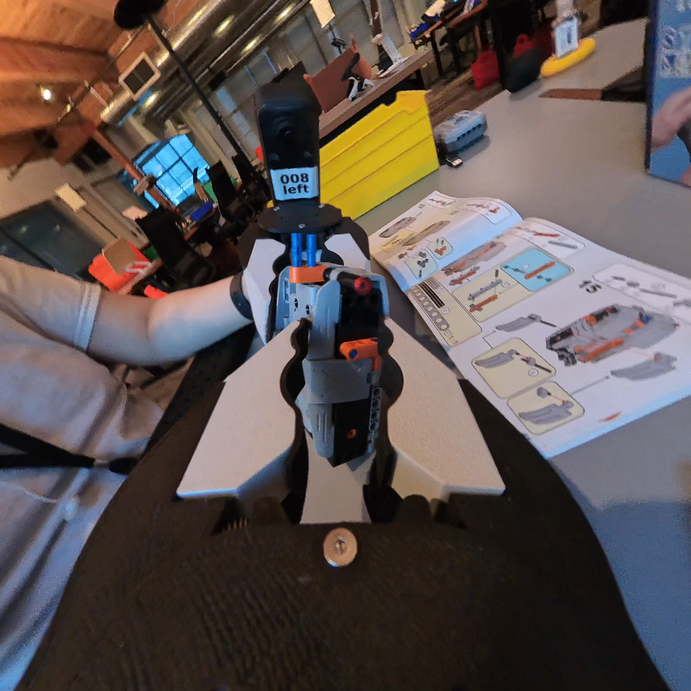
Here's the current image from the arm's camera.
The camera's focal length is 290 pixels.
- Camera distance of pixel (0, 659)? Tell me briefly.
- Pixel (0, 659) lies at roughly 24.2 cm from the camera.
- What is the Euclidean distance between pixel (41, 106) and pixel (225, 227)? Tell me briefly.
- The distance separating pixel (41, 106) and pixel (225, 227) is roughly 453.4 cm.
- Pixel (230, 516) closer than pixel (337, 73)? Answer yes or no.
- Yes
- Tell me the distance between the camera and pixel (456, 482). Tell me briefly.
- The picture puts pixel (456, 482) at a depth of 6.4 cm.
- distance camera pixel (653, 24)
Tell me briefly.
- The picture puts pixel (653, 24) at a depth of 17.2 cm.
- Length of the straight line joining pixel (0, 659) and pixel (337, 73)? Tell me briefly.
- The straight-line distance between pixel (0, 659) and pixel (337, 73) is 296.6 cm.
